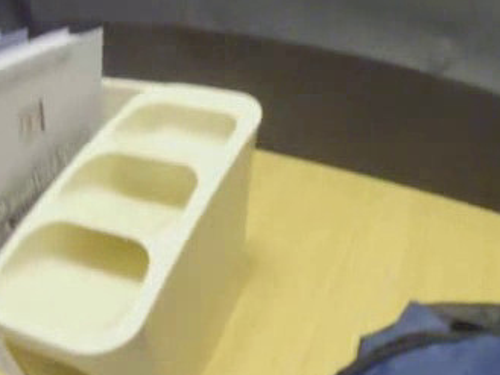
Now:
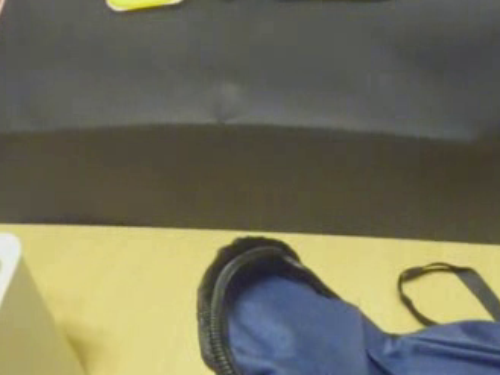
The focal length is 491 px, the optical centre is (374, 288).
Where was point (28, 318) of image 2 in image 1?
[229, 198]
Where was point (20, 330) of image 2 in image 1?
[220, 208]
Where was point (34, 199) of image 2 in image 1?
hidden
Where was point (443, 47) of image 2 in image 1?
out of view
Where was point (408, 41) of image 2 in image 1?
out of view
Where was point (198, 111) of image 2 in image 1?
[408, 58]
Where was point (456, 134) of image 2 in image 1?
out of view
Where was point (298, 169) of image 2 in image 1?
[488, 138]
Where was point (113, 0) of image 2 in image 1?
out of view
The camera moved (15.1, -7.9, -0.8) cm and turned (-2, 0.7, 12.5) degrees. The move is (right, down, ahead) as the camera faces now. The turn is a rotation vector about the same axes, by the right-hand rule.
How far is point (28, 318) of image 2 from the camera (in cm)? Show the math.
Match in image 1: (229, 198)
Lens distortion: too large to triangulate
Depth by eye ≈ 29.4 cm
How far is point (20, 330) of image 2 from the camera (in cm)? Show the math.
Match in image 1: (220, 208)
Lens distortion: too large to triangulate
Depth by eye ≈ 28.3 cm
